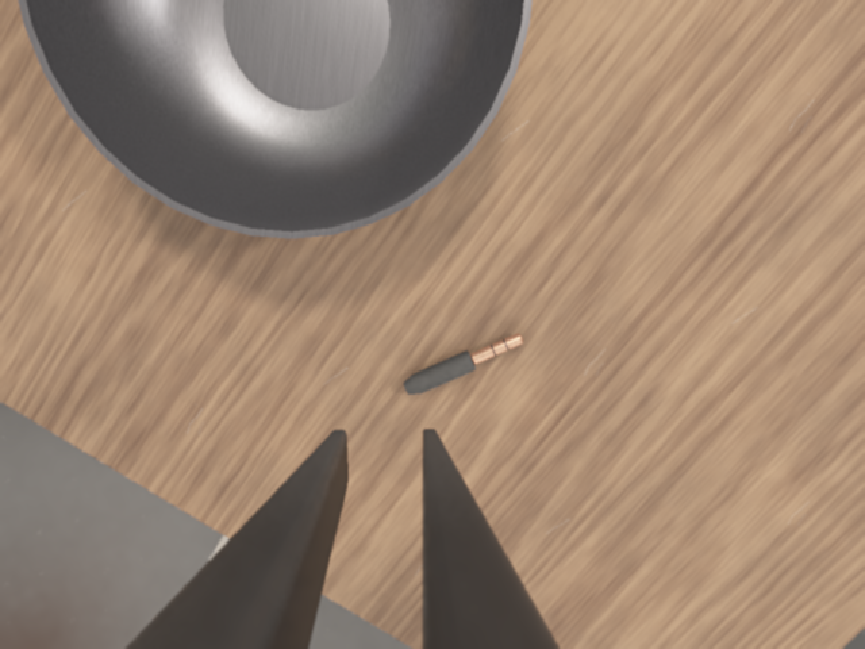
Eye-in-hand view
what in-plane offset gets the end effector aligned with the surface at x=699, y=503 in the wrist cam view
Right by 17.8 cm and down by 11.6 cm.

Relative to the gripper, how far over to the left or right is the bowl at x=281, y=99?
Left by 6.0 cm.

How far ahead of the fingertips is the surface at x=95, y=302, measured along the gripper's pointing direction?
Approximately 16.6 cm.

